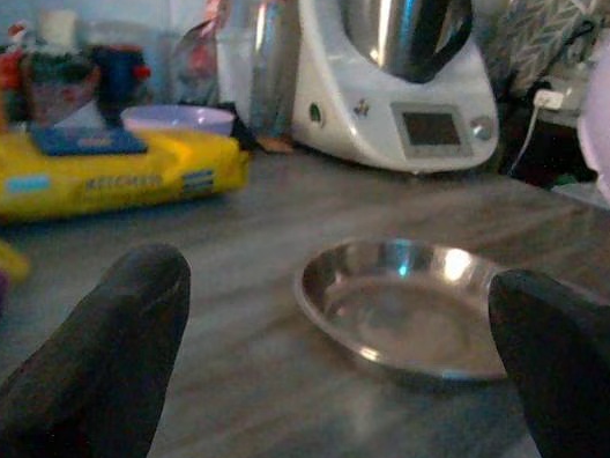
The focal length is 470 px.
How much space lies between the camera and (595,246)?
0.456 m

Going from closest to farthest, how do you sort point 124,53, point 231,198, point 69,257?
1. point 69,257
2. point 231,198
3. point 124,53

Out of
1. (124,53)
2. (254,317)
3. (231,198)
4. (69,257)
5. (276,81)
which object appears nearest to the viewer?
(254,317)

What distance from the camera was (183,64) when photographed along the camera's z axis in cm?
69.5

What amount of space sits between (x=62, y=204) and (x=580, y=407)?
0.389m

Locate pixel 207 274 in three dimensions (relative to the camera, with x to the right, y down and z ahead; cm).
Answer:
(-7.1, 3.3, 34.0)

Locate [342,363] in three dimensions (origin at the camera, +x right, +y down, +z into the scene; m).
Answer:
(0.021, 0.075, 0.257)

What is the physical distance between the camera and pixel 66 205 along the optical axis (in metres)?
0.378

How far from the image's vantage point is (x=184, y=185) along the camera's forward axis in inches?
17.02

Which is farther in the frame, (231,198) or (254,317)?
(231,198)

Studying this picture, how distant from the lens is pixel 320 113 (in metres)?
0.651

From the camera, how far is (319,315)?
247 mm

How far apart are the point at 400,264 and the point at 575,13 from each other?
0.794m

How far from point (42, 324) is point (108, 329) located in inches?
9.60

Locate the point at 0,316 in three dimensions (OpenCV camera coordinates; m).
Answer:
(-0.180, 0.052, 0.275)

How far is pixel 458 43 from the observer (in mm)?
608

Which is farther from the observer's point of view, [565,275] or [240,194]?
[240,194]

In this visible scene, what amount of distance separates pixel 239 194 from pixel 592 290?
1.127ft

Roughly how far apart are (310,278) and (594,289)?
23.7 centimetres

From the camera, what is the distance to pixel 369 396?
9.33 inches

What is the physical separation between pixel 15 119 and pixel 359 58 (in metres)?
0.426

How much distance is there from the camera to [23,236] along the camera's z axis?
0.373 meters
